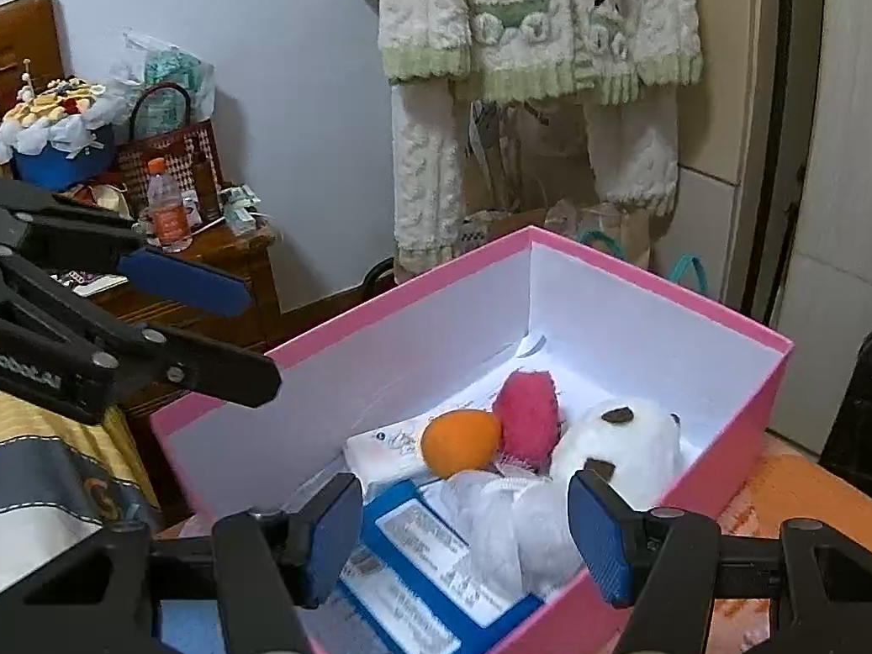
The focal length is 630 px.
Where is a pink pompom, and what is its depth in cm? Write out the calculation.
Position in the image: (525, 402)
Opposite edges: (500, 422), (558, 419)
Size in the image = sqrt((558 - 500)^2 + (422 - 419)^2) = 58 px
Actual size: about 3.6 cm
Depth = focal length * actual size / size in the image = 630 * 3.6 / 58 = 39.1 cm
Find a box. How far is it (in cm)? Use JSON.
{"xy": [536, 299], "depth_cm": 47.2}
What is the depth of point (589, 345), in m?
0.447
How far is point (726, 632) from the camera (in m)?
0.292
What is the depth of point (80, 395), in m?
0.147
